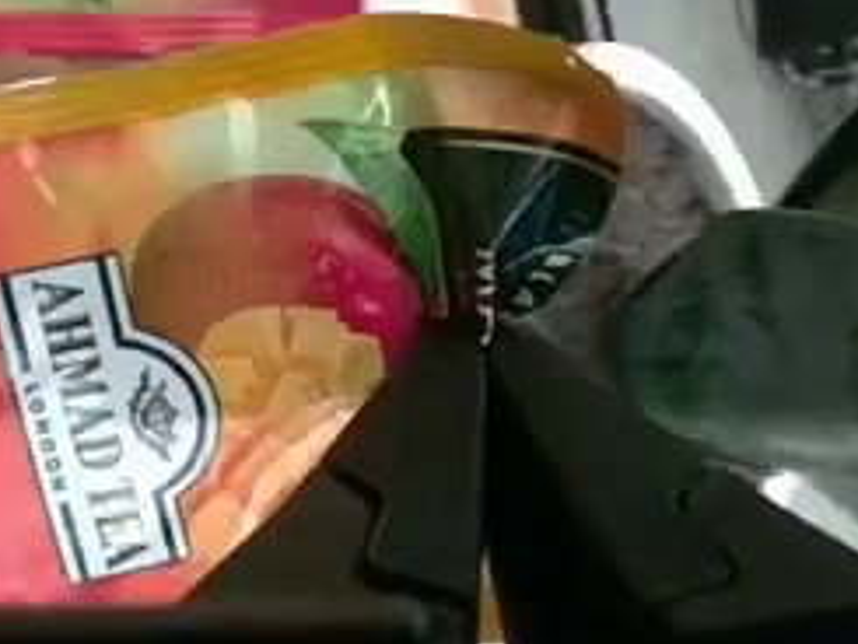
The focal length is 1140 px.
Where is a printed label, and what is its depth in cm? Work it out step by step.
Position in the image: (110, 390)
Edges: (76, 259), (160, 566)
Size in pixels = √((160 - 76)² + (566 - 259)²) = 318 px
Real size ≈ 3.0 cm
Distance = focal length × real size / size in pixels = 1140 × 3.0 / 318 = 10.8 cm
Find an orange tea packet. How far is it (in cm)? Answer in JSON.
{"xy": [173, 236], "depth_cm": 10.5}
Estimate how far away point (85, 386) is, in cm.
10.6
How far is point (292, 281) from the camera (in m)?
0.106
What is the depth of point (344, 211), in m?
0.105
